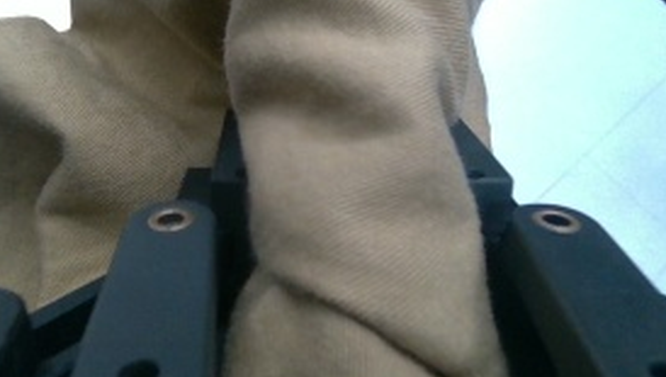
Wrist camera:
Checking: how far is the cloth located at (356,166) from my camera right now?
7.2 cm

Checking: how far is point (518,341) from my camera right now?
7.2 cm

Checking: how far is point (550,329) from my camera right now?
6.5 cm

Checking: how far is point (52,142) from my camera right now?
11.0 cm

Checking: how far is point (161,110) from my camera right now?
12.6 cm

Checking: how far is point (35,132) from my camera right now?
10.9 cm

